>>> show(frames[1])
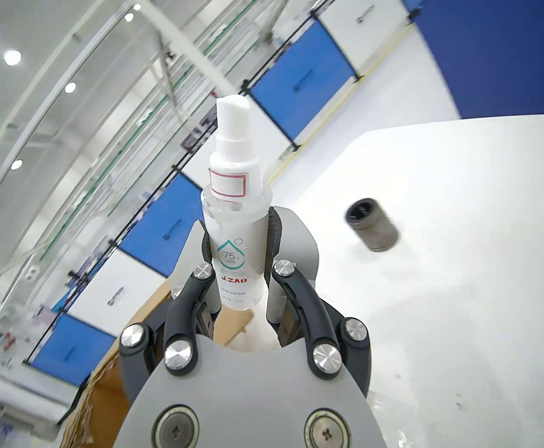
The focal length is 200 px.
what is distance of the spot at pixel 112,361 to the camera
The spot at pixel 112,361 appears at a camera distance of 39.8 cm.

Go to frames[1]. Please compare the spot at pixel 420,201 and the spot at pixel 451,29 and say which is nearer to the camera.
Of the two, the spot at pixel 420,201 and the spot at pixel 451,29, the one nearest the camera is the spot at pixel 420,201.

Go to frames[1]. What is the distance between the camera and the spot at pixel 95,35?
The range from the camera to the spot at pixel 95,35 is 288.5 cm.

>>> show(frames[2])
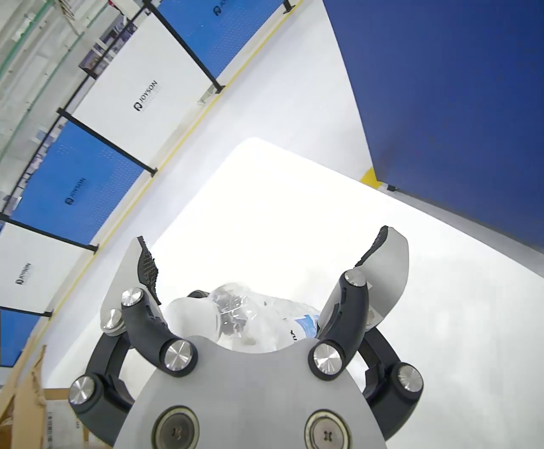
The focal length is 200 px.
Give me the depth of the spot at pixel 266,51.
The spot at pixel 266,51 is at a depth of 239.5 cm.

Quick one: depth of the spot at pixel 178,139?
From the viewpoint of this photo, the spot at pixel 178,139 is 273.8 cm away.

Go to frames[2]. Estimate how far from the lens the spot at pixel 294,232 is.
The photo places the spot at pixel 294,232 at a depth of 30.7 cm.

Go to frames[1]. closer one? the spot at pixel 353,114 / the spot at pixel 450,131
When the spot at pixel 353,114 and the spot at pixel 450,131 are compared by distance to the camera, the closer is the spot at pixel 450,131.

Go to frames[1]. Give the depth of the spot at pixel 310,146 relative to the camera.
The spot at pixel 310,146 sits 276.5 cm from the camera.

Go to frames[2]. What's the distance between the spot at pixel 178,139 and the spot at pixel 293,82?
From the spot at pixel 178,139 to the spot at pixel 293,82 it is 168.5 cm.

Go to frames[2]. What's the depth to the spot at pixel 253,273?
Relative to the camera, the spot at pixel 253,273 sits at a depth of 31.8 cm.

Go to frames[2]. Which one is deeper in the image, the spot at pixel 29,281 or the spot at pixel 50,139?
Between the spot at pixel 29,281 and the spot at pixel 50,139, the one that lies farther from the camera is the spot at pixel 29,281.

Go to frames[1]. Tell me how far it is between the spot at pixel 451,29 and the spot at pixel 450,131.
In the real scene, the spot at pixel 451,29 and the spot at pixel 450,131 are separated by 36.7 cm, point to point.

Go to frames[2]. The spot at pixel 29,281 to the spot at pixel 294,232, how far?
The estimated distance from the spot at pixel 294,232 to the spot at pixel 29,281 is 389.9 cm.

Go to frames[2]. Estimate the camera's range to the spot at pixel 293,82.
The spot at pixel 293,82 lies at roughly 175.0 cm from the camera.

